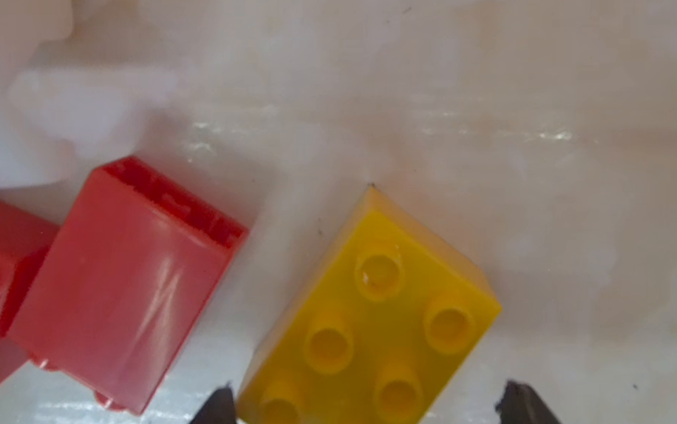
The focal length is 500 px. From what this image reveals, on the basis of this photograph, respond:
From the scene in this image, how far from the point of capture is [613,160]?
0.109 metres

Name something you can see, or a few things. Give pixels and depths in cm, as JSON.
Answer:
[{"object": "smooth red block", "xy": [122, 291], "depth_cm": 10.3}, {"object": "glossy yellow brick", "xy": [372, 337], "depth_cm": 10.0}]

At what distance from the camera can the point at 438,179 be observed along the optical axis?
111 mm

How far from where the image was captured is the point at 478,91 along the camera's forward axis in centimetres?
10.6

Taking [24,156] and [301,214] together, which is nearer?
[24,156]

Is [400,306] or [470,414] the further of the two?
[470,414]

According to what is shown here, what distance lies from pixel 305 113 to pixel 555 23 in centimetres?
5.7

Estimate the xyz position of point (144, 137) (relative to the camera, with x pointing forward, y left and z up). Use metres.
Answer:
(0.111, 0.043, 0.016)

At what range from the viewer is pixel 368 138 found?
10.9 cm

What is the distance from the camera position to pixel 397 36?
10.4 cm

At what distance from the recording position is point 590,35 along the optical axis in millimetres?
102

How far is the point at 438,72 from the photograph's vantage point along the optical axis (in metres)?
0.105

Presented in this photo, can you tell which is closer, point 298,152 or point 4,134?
point 4,134

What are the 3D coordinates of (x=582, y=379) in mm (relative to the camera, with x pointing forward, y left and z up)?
(121, -58, -36)

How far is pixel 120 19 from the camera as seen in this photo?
105mm

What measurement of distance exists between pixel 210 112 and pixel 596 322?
0.100 metres
